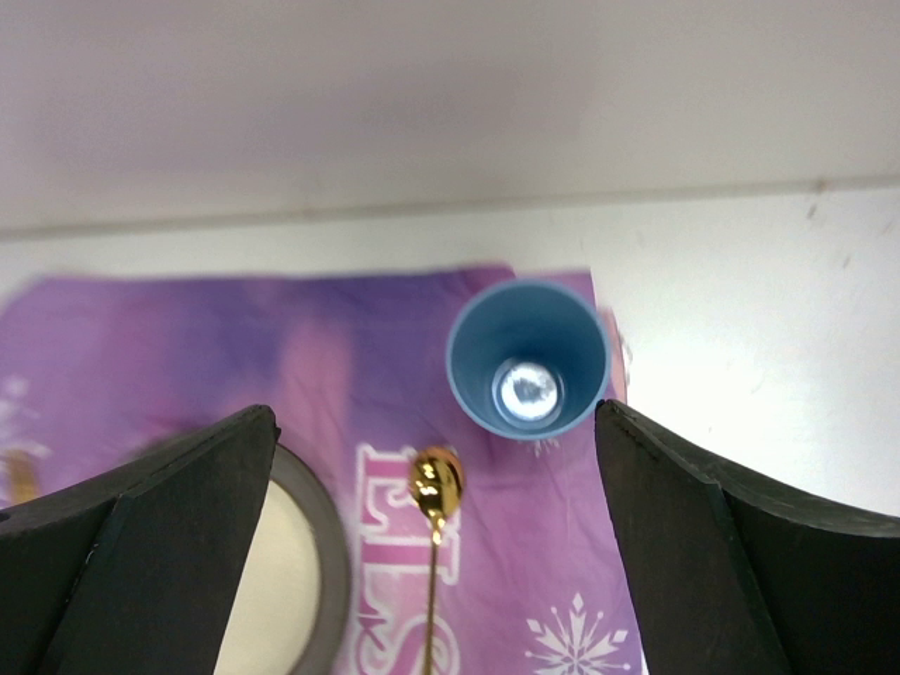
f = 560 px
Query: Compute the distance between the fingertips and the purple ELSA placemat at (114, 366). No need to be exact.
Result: Straight-line range from the fingertips to the purple ELSA placemat at (114, 366): 42 cm.
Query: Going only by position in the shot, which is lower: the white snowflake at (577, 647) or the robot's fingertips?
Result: The white snowflake at (577, 647) is lower in the shot.
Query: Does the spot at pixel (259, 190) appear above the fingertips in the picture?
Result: Yep.
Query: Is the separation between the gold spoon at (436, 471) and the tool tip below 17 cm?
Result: Nope.
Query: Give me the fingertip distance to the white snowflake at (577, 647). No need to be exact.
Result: The Euclidean distance from the gripper fingertips to the white snowflake at (577, 647) is 30 cm.
